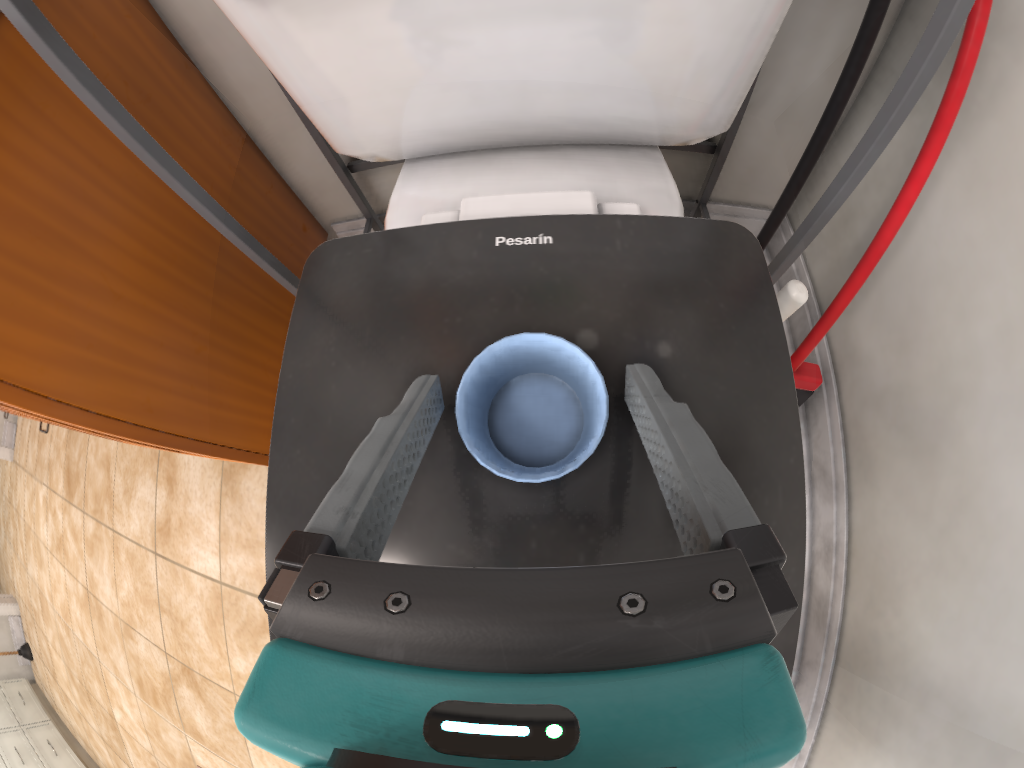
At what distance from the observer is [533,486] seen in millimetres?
175

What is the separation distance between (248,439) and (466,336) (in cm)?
51.1

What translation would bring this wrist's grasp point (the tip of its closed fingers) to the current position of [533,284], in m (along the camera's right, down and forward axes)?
(0.003, -0.055, 0.035)

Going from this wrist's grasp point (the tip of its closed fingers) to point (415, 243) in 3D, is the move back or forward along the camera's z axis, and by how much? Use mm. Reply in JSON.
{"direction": "forward", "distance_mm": 52}

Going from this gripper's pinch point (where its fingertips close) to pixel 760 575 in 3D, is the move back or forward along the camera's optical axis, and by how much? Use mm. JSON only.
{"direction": "back", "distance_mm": 109}

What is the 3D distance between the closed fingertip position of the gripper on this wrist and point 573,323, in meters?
0.047

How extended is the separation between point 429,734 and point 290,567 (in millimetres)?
53

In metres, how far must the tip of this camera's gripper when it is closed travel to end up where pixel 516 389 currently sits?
0.018

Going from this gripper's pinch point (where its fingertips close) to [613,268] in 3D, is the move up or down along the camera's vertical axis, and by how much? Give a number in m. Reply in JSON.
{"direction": "up", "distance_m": 0.064}

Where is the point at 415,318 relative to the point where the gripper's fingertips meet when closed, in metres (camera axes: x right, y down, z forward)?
(-0.062, -0.037, 0.037)

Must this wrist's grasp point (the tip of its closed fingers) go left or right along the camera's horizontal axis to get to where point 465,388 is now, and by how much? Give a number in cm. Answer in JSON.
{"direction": "left", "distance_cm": 2.8}

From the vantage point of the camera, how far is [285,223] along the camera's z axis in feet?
1.908

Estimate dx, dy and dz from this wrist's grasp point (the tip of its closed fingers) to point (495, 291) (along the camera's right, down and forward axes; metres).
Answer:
(-0.018, -0.051, 0.036)

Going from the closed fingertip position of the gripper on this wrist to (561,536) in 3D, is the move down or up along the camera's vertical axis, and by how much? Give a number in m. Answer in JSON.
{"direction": "down", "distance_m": 0.069}

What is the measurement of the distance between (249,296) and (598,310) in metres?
0.569

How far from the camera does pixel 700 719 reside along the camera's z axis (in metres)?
0.031

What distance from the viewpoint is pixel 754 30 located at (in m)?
0.157

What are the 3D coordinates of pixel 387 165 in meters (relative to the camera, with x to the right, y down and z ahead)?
(-0.203, -0.357, 0.541)

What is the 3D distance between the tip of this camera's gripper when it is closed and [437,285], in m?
0.087

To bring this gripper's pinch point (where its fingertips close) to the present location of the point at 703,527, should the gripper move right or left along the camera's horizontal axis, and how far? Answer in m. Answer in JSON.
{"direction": "right", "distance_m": 0.034}
